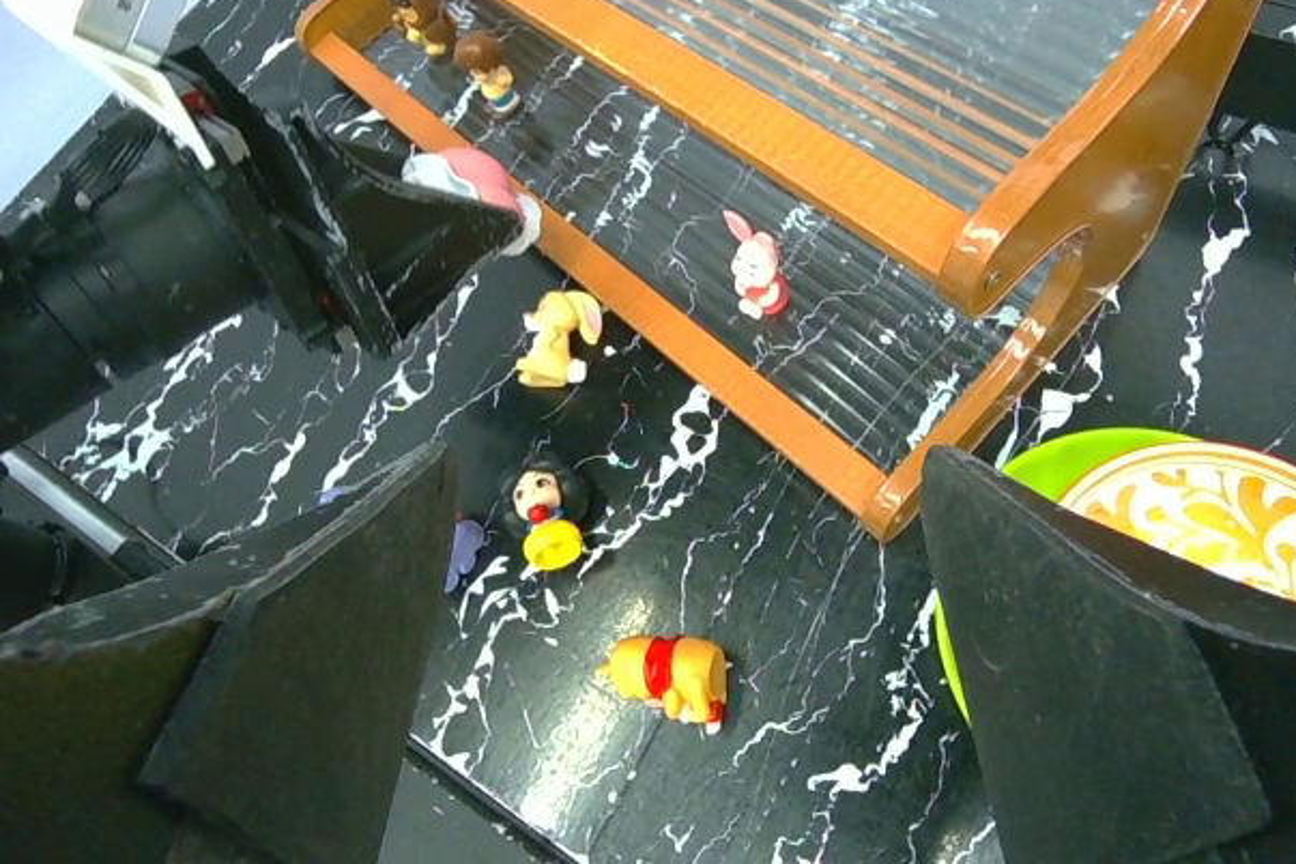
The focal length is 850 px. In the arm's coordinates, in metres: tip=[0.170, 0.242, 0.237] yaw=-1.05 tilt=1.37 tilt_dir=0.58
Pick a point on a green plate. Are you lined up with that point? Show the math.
Green plate: pixel (1047, 467)
Where the gripper would land if it went straight down: (834, 658)
Gap right in the image ≈ 0.093 m
Gap up in the image ≈ 0.067 m
Image right, in the arm's axes = (cos(yaw), sin(yaw)) = (cos(-1.05), sin(-1.05)) = (0.498, -0.867)
Image up, in the arm's axes = (-sin(yaw), cos(yaw)) = (0.867, 0.498)
Move = gap right × image right + gap up × image up = 0.093 × (0.498, -0.867) + 0.067 × (0.867, 0.498) = (0.104, -0.047) m
Goal = tip + move = (0.170, 0.242) + (0.104, -0.047) = (0.274, 0.195) m
Length of the move = √(0.104² + (-0.047)²) = 0.114 m
Lined up (within 0.02 m)? 0.114 ≥ 0.02, so no
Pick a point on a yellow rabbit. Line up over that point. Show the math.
Yellow rabbit: pixel (562, 314)
Where the gripper would land if it went straight down: (834, 658)
Gap right in the image ≈ -0.117 m
Gap up in the image ≈ 0.163 m
Image right, in the arm's axes = (cos(yaw), sin(yaw)) = (cos(-1.05), sin(-1.05)) = (0.498, -0.867)
Image up, in the arm's axes = (-sin(yaw), cos(yaw)) = (0.867, 0.498)
Move = gap right × image right + gap up × image up = -0.117 × (0.498, -0.867) + 0.163 × (0.867, 0.498) = (0.083, 0.183) m
Goal = tip + move = (0.170, 0.242) + (0.083, 0.183) = (0.253, 0.425) m
Length of the move = √(0.083² + 0.183²) = 0.201 m
Lined up to begin with (within 0.02 m)? 0.201 ≥ 0.02, so no
